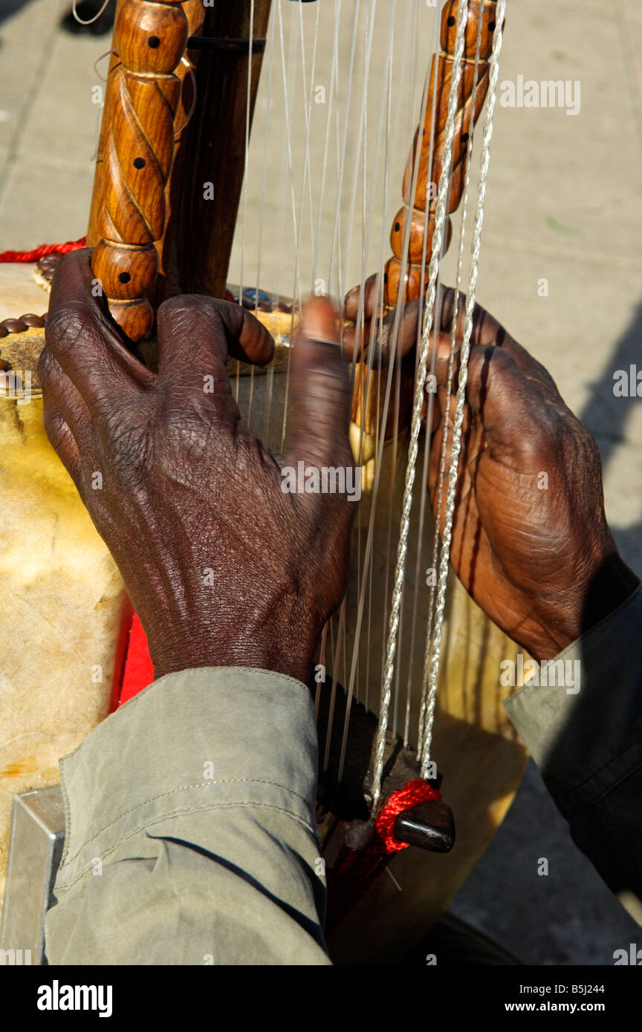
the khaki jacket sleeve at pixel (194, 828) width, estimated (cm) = 12.9
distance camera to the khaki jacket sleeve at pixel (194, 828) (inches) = 23.8
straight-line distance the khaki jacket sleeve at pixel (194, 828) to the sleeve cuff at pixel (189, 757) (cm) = 2.9
